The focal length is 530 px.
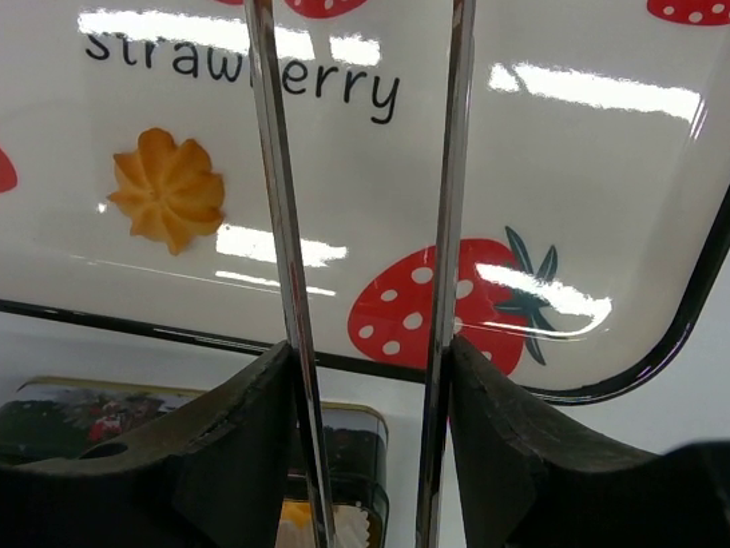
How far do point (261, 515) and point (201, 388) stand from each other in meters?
0.142

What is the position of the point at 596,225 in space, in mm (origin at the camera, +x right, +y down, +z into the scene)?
(87, -18, 193)

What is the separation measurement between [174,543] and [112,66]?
172 millimetres

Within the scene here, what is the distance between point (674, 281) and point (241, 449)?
0.569 ft

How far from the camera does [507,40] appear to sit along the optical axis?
0.566 feet

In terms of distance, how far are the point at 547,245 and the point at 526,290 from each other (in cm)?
2.0

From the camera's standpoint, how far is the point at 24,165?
201mm

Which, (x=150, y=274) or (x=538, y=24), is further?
(x=150, y=274)

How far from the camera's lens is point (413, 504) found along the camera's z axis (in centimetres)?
25.5

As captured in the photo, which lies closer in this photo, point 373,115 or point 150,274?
point 373,115

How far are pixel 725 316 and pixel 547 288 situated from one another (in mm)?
75

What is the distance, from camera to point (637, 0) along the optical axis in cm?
16.5

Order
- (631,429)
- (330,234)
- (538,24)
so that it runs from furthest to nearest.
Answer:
(631,429)
(330,234)
(538,24)

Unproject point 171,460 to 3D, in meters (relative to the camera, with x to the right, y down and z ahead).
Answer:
(-0.025, 0.024, 0.069)

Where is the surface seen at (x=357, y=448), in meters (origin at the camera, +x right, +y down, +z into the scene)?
(-0.003, 0.070, 0.211)

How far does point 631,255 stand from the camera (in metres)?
0.196

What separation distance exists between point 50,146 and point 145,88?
0.143 feet

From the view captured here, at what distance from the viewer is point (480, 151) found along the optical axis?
0.187 meters

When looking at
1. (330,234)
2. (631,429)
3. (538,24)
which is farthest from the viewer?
(631,429)

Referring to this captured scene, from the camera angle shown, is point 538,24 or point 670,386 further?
point 670,386

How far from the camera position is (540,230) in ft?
0.641

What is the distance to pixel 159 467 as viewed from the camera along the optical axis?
64 millimetres

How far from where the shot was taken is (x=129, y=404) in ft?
0.723
